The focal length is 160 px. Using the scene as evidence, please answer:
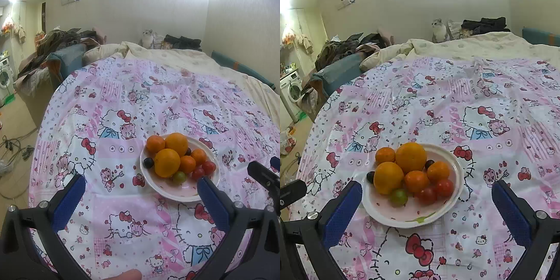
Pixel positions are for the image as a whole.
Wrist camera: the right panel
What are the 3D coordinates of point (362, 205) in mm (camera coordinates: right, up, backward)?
(-116, -130, -280)

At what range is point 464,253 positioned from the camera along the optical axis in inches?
6.83

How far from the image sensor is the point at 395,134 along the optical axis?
412 mm

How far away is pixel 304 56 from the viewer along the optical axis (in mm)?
2075

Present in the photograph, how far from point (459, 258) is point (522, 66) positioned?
2.613 ft

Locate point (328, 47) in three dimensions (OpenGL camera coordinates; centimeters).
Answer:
(-57.7, 56.5, -73.4)

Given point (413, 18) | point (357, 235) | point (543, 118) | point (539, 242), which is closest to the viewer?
point (539, 242)

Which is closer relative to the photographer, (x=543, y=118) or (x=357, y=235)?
(x=357, y=235)

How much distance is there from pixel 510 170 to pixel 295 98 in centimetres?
301.6

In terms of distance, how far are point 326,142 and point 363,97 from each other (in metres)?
0.25

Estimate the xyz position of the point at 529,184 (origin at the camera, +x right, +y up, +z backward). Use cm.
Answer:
(19.7, -8.2, -22.8)

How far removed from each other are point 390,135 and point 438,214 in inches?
9.99

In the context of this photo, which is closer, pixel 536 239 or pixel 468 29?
pixel 536 239

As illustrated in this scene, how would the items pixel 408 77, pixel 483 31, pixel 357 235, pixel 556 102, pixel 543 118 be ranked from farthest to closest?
pixel 483 31 → pixel 408 77 → pixel 556 102 → pixel 543 118 → pixel 357 235

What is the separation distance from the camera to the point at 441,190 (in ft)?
0.81

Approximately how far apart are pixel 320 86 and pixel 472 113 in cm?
55.9

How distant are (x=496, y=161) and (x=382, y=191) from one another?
223 mm

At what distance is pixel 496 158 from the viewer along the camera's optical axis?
0.930 ft

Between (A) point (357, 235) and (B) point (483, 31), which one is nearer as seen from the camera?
(A) point (357, 235)

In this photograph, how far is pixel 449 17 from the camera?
3.943 ft

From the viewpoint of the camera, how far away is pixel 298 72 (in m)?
2.08

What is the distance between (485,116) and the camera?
388mm

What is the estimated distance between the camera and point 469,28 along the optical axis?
1.18m
